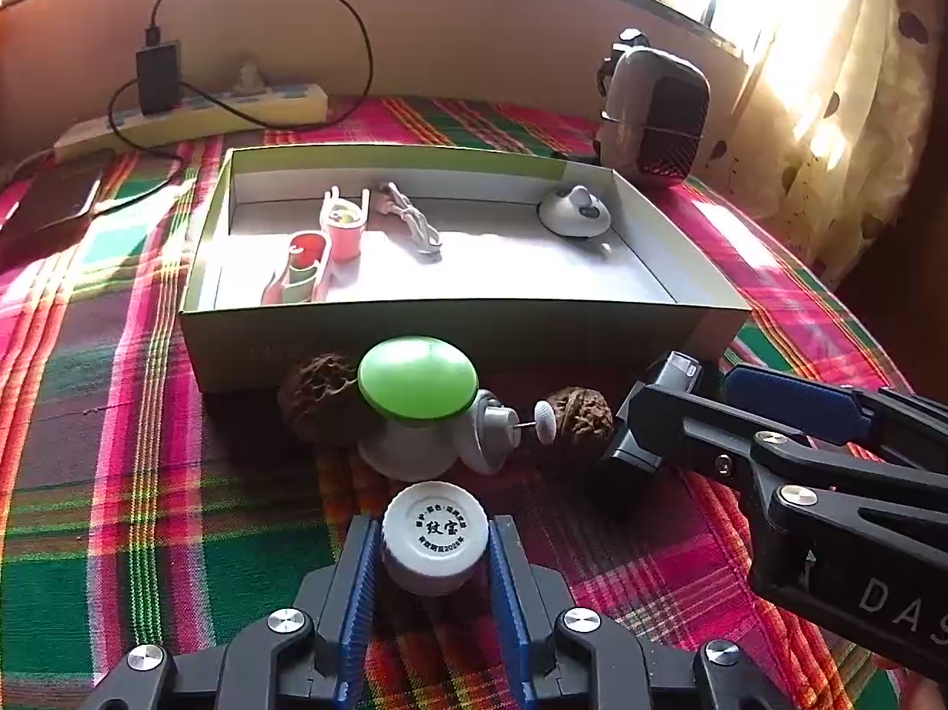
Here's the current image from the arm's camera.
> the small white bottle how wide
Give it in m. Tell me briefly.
In reality, the small white bottle is 0.025 m wide.
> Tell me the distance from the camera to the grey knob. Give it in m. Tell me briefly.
The grey knob is at a depth of 0.252 m.
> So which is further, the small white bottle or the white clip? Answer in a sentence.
Seen from the camera, of the small white bottle and the white clip the further one is the white clip.
